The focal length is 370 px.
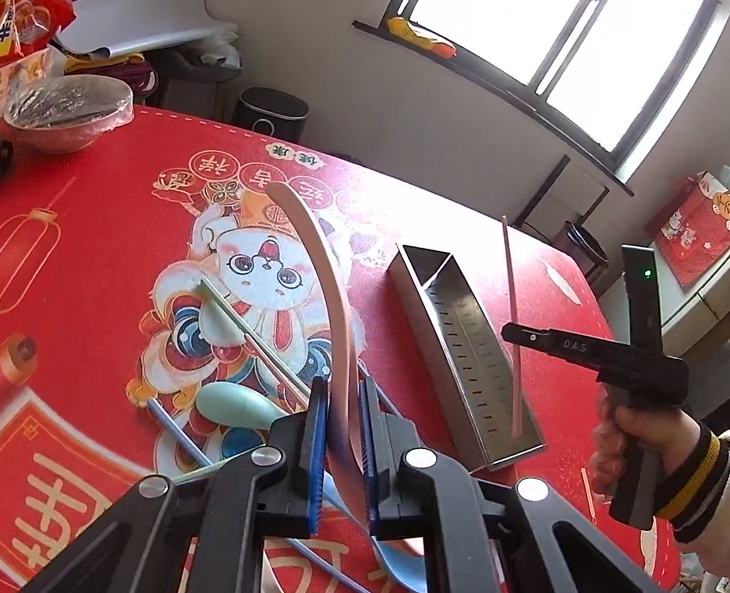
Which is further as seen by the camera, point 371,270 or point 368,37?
point 368,37

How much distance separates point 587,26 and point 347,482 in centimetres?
173.7

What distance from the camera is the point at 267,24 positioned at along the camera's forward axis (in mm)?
933

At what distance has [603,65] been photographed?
115.2 centimetres

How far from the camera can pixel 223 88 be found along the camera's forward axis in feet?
3.456

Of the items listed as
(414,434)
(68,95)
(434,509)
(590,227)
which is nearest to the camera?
(434,509)

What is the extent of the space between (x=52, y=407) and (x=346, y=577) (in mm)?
250

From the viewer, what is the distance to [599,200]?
152.4cm

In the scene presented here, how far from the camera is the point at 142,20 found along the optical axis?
597 mm

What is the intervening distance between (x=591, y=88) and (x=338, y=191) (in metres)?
1.520

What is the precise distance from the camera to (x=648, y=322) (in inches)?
8.19

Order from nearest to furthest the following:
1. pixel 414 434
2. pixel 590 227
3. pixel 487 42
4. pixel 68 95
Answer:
1. pixel 414 434
2. pixel 68 95
3. pixel 487 42
4. pixel 590 227

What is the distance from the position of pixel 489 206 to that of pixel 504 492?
163.0cm

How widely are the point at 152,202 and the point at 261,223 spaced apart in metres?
0.136

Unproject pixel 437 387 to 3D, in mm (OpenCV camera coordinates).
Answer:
(74, 92, 361)

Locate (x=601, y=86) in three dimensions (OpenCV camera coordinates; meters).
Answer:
(1.112, -0.956, 1.232)

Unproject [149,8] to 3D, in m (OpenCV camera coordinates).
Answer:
(-0.556, -0.767, 0.619)

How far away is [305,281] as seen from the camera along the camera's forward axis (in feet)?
1.278

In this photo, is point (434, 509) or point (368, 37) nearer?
point (434, 509)

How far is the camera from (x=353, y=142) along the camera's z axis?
129.2 cm

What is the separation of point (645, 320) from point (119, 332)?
1.352ft

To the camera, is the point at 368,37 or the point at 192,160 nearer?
the point at 192,160

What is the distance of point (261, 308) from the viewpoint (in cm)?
34.2
